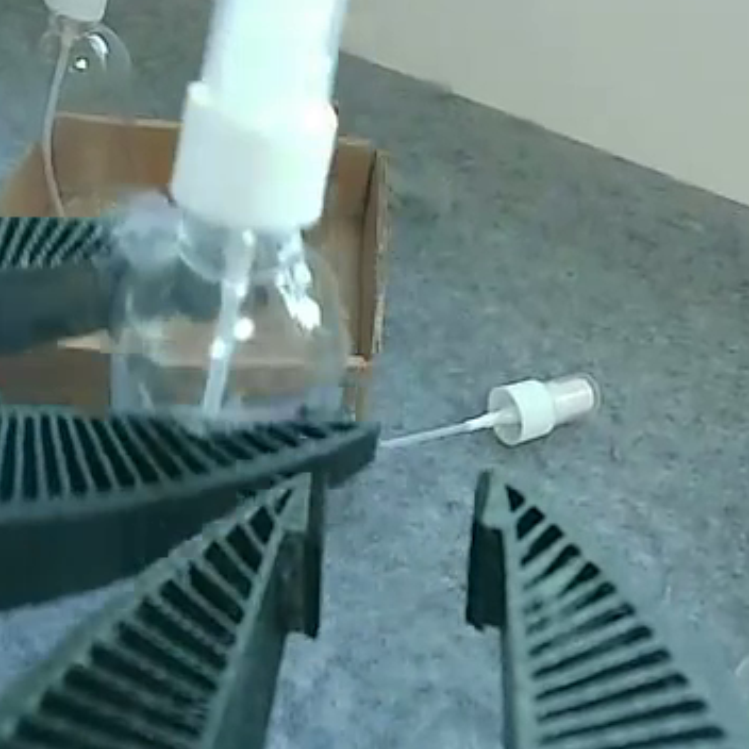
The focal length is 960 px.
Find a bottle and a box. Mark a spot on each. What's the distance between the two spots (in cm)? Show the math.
Bottle: pixel (90, 58), depth ≈ 38.2 cm
Box: pixel (109, 158), depth ≈ 43.6 cm
Difference in the image plane ≈ 3.2 cm
Depth difference = 43.6 − 38.2 = 5.4 cm
Straight-line distance = √(difference in the image plane² + depth difference²) = √(3.2² + 5.4²) = 6.3 cm
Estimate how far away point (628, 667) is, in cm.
9.0
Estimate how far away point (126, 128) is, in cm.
43.2
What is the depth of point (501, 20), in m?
0.534
